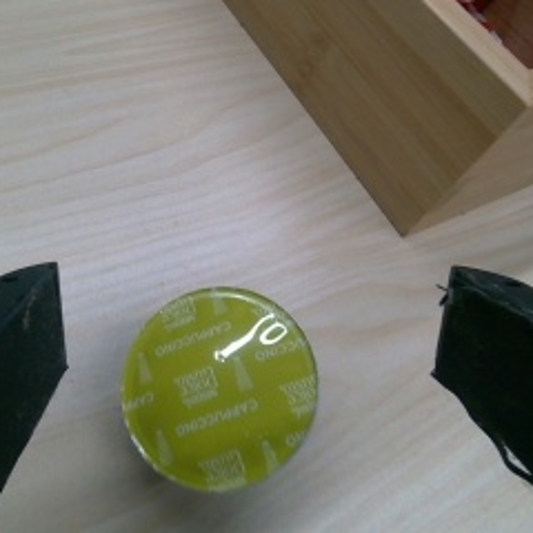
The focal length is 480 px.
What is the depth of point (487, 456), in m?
0.165
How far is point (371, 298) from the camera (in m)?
0.189
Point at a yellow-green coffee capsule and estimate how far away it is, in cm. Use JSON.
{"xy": [220, 387], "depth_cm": 11.9}
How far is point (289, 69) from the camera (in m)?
0.238
